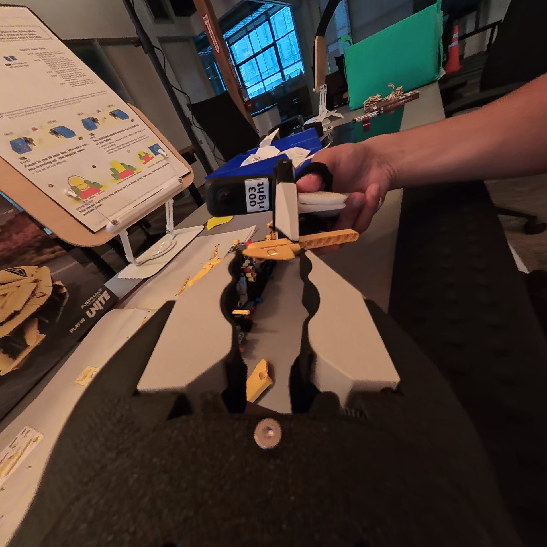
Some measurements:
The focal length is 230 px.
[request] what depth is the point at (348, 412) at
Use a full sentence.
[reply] The z-distance from the camera to the point at (348, 412) is 7 centimeters.
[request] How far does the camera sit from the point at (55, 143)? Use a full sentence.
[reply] The estimated depth of the point at (55, 143) from the camera is 43 centimeters.
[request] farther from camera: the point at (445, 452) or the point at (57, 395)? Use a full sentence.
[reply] Of the point at (445, 452) and the point at (57, 395), the more remote from the camera is the point at (57, 395).
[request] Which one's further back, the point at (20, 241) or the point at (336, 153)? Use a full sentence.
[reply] Between the point at (20, 241) and the point at (336, 153), the object deeper in the scene is the point at (20, 241).
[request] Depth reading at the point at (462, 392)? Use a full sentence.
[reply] The depth at the point at (462, 392) is 15 centimeters.
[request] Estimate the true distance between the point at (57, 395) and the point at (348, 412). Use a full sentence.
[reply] The distance from the point at (57, 395) to the point at (348, 412) is 43 centimeters.
